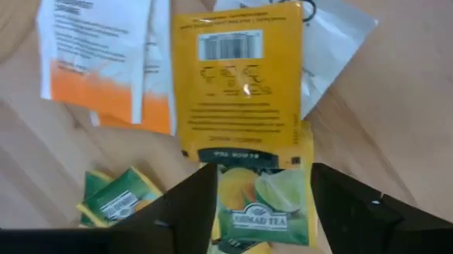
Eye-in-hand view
Looking down the gripper's axis, how far ahead of the tips is the yellow sachet at <237, 45> in centimetres? Use a full sentence.
Answer: In the pointing direction, the distance still to close between the jaws and the yellow sachet at <237, 45> is 2.5 cm.
Up or down, in the image from the gripper's camera, to point the fingers at the yellow sachet at <237, 45>? Use a full sentence.
Answer: Aiming the end effector at the yellow sachet at <237, 45> requires, in the camera image, a move up.
Is the yellow sachet at <237, 45> located at the right of the gripper, in this picture?
Answer: No.
